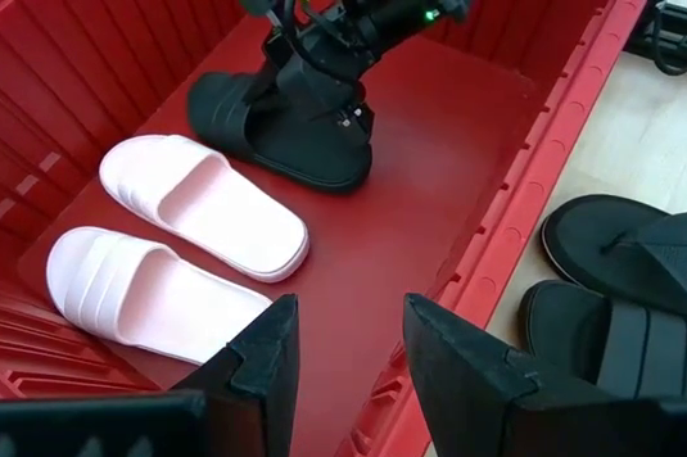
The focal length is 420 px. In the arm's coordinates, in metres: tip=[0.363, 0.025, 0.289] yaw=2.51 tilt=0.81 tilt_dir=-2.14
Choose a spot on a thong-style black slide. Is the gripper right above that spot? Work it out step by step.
Thong-style black slide: at (637, 252)
Where the gripper would land: (346, 400)
Offset right in the image ≈ 0.263 m
Offset up in the image ≈ 0.118 m
Image right, in the arm's axes = (cos(yaw), sin(yaw)) = (cos(2.51), sin(2.51)) = (-0.807, 0.590)
Image up, in the arm's axes = (-sin(yaw), cos(yaw)) = (-0.590, -0.807)
Move = offset right × image right + offset up × image up = 0.263 × (-0.807, 0.590) + 0.118 × (-0.590, -0.807) = (-0.282, 0.060) m
Target = tip + move = (0.363, 0.025) + (-0.282, 0.060) = (0.081, 0.085) m
Length of the move = √((-0.282)² + 0.060²) = 0.288 m
Lined up (within 0.02 m)? 0.288 ≥ 0.02, so no
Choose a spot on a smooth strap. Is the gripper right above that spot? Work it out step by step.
Smooth strap: at (665, 236)
Where the gripper would land: (346, 400)
Offset right in the image ≈ 0.271 m
Offset up in the image ≈ 0.120 m
Image right, in the arm's axes = (cos(yaw), sin(yaw)) = (cos(2.51), sin(2.51)) = (-0.807, 0.590)
Image up, in the arm's axes = (-sin(yaw), cos(yaw)) = (-0.590, -0.807)
Move = offset right × image right + offset up × image up = 0.271 × (-0.807, 0.590) + 0.120 × (-0.590, -0.807) = (-0.289, 0.063) m
Target = tip + move = (0.363, 0.025) + (-0.289, 0.063) = (0.074, 0.088) m
Length of the move = √((-0.289)² + 0.063²) = 0.296 m
Lined up (within 0.02 m)? 0.296 ≥ 0.02, so no
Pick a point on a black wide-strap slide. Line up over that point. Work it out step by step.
Black wide-strap slide: at (261, 132)
Where the gripper would land: (346, 400)
Offset right in the image ≈ -0.085 m
Offset up in the image ≈ 0.271 m
Image right, in the arm's axes = (cos(yaw), sin(yaw)) = (cos(2.51), sin(2.51)) = (-0.807, 0.590)
Image up, in the arm's axes = (-sin(yaw), cos(yaw)) = (-0.590, -0.807)
Move = offset right × image right + offset up × image up = -0.085 × (-0.807, 0.590) + 0.271 × (-0.590, -0.807) = (-0.091, -0.269) m
Target = tip + move = (0.363, 0.025) + (-0.091, -0.269) = (0.272, -0.244) m
Length of the move = √((-0.091)² + (-0.269)²) = 0.284 m
Lined up already (within 0.02 m)? 0.284 ≥ 0.02, so no
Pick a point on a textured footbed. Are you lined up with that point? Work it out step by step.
Textured footbed: at (623, 274)
Where the gripper would land: (346, 400)
Offset right in the image ≈ 0.250 m
Offset up in the image ≈ 0.100 m
Image right, in the arm's axes = (cos(yaw), sin(yaw)) = (cos(2.51), sin(2.51)) = (-0.807, 0.590)
Image up, in the arm's axes = (-sin(yaw), cos(yaw)) = (-0.590, -0.807)
Move = offset right × image right + offset up × image up = 0.250 × (-0.807, 0.590) + 0.100 × (-0.590, -0.807) = (-0.261, 0.067) m
Target = tip + move = (0.363, 0.025) + (-0.261, 0.067) = (0.102, 0.092) m
Length of the move = √((-0.261)² + 0.067²) = 0.269 m
Lined up (within 0.02 m)? 0.269 ≥ 0.02, so no
